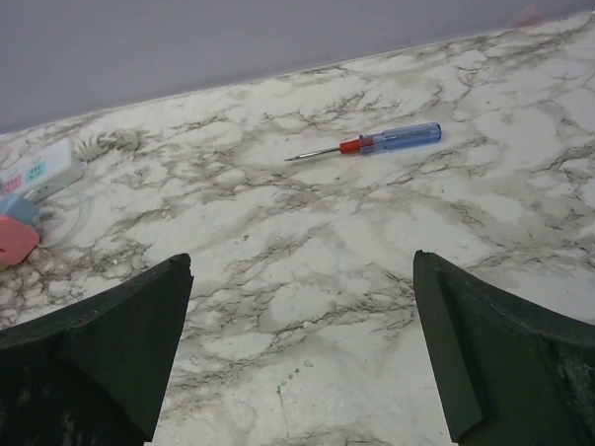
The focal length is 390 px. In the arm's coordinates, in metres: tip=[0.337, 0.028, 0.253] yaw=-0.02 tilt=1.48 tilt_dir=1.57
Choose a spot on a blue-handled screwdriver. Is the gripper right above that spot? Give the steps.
Blue-handled screwdriver: pixel (394, 137)
Where the gripper would land: (386, 384)
Offset right in the image ≈ 0.043 m
Offset up in the image ≈ 0.267 m
Image right, in the arm's axes = (cos(yaw), sin(yaw)) = (cos(-0.02), sin(-0.02)) = (1.000, -0.020)
Image up, in the arm's axes = (-sin(yaw), cos(yaw)) = (0.020, 1.000)
Move = offset right × image right + offset up × image up = 0.043 × (1.000, -0.020) + 0.267 × (0.020, 1.000) = (0.048, 0.266) m
Goal = tip + move = (0.337, 0.028) + (0.048, 0.266) = (0.385, 0.294) m
Length of the move = √(0.048² + 0.266²) = 0.270 m
Lined up (within 0.02 m)? 0.270 ≥ 0.02, so no
